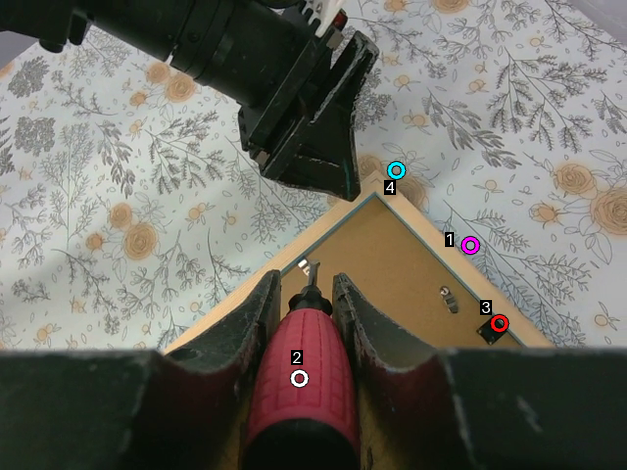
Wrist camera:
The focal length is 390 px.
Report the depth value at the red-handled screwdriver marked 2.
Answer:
That's 3.4 inches.
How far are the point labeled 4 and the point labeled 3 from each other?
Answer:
That's roughly 6.1 inches.
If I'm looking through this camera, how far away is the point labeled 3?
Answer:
That's 11.4 inches.
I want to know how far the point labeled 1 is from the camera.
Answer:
12.6 inches from the camera.
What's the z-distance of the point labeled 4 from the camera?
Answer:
It's 13.9 inches away.
